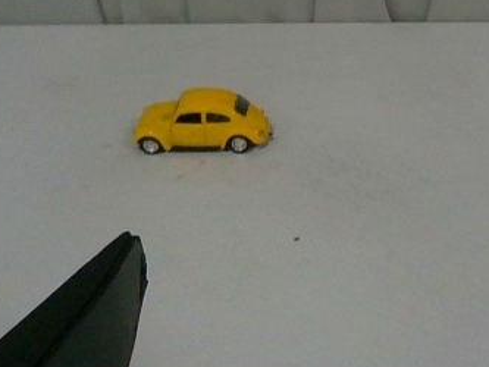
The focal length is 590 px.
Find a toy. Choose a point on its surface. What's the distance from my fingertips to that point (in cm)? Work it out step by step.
Where the fingertips would meet: pixel (353, 236), depth ≈ 10.0 cm
Toy: pixel (210, 119), depth ≈ 47.8 cm
Forward = object depth − fingertip depth = 47.8 − 10.0 = 37.8 cm
Right of the fingertips ≈ -8.7 cm
Down from the fingertips ≈ -1.1 cm
Total distance = √(forward² + right² + down²) = √(37.8² + (-8.7)² + (-1.1)²) = 38.8 cm
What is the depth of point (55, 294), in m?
0.081
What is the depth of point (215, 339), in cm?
37.9
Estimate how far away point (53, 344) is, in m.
0.073
